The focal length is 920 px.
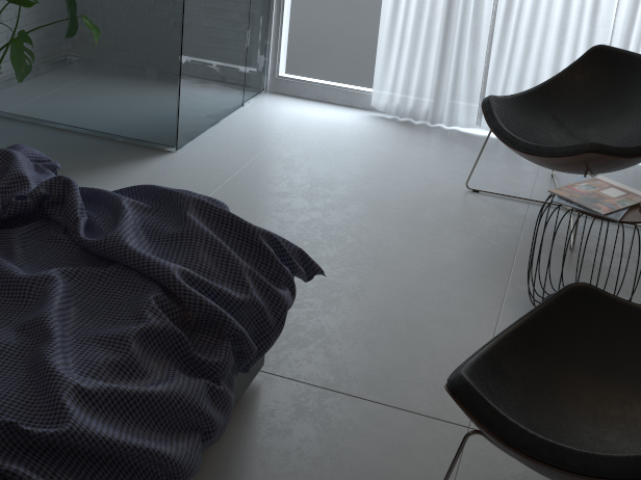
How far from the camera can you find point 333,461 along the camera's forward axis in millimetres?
2483

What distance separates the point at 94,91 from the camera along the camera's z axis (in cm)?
440

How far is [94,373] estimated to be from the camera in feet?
5.85

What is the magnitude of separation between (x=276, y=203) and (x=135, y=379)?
2164mm

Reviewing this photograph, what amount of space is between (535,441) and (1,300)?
115cm

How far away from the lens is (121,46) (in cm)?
426

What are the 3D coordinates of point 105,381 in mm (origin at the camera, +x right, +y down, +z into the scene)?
(-405, 264, 1784)

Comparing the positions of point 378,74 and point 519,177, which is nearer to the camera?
point 519,177

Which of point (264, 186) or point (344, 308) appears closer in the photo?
point (344, 308)

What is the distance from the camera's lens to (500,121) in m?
3.97

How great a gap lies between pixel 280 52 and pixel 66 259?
11.0 ft

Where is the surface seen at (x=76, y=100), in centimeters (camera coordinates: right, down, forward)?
(-120, -68, 445)

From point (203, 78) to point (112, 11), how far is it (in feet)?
1.83

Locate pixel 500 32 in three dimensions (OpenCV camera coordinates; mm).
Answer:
(960, -1101, 4814)

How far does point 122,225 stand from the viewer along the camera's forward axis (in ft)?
7.03

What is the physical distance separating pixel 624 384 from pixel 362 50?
3231 millimetres

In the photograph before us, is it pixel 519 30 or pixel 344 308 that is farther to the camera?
pixel 519 30

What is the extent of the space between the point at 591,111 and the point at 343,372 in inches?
80.9

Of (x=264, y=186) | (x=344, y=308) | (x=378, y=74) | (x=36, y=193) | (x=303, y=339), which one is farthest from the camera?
(x=378, y=74)

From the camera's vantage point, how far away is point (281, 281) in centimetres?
230

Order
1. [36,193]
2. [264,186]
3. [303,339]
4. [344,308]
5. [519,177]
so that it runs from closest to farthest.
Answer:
1. [36,193]
2. [303,339]
3. [344,308]
4. [264,186]
5. [519,177]

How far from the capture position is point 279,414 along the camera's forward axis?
264cm

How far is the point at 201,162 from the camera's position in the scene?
429 cm
